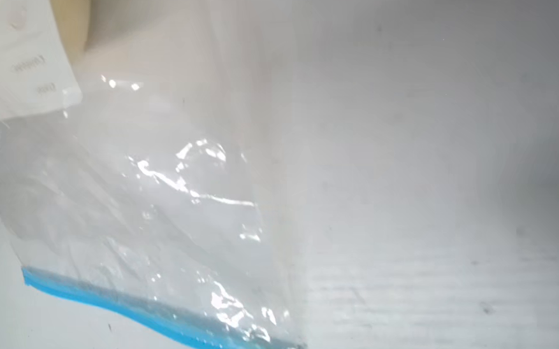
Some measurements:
Depth-wise, of the spot at pixel <236, 96> and the spot at pixel <436, 127>, the nearer is the spot at pixel <436, 127>.
A string stretched from the spot at pixel <436, 127> to the spot at pixel <438, 336> would measure 68 millimeters.
The picture puts the spot at pixel <264, 6> at a depth of 168 millimeters.
Along the camera's viewing axis, the spot at pixel <438, 336> is 164 millimeters out.
The spot at pixel <435, 289> is at a depth of 161 millimeters.
The depth at the spot at pixel <483, 85> is 141 millimeters.
